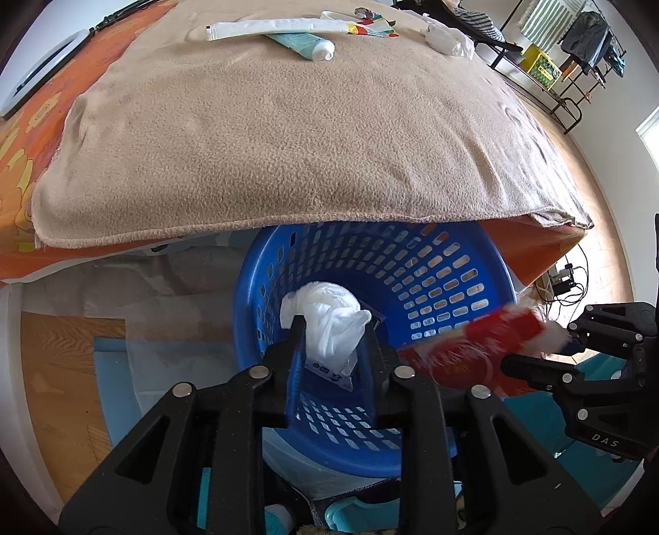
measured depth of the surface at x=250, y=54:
15.1 cm
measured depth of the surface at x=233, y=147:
11.9 cm
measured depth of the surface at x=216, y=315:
37.0 cm
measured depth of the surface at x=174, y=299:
35.8 cm
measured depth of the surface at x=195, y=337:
34.9 cm
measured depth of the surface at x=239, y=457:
4.3 cm
